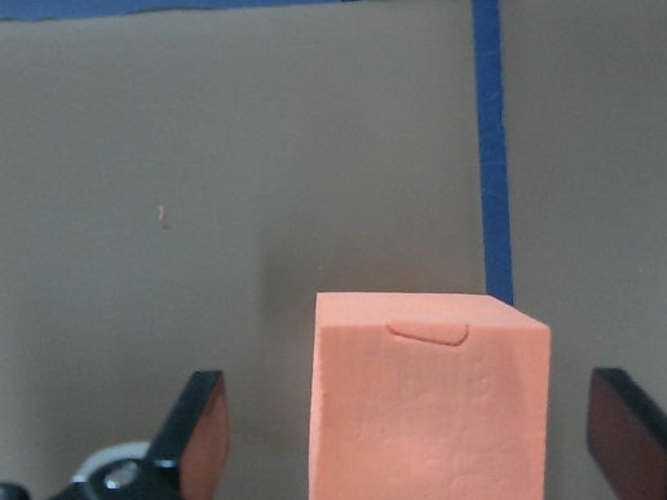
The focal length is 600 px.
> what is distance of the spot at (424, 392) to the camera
5.5 inches
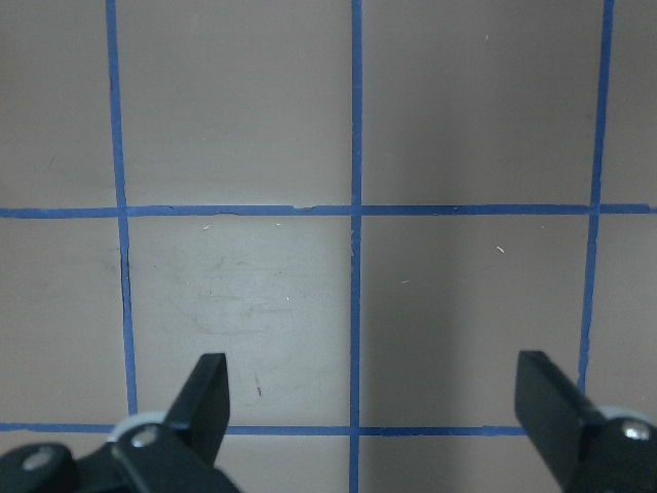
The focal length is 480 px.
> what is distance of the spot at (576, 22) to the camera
18.4 inches
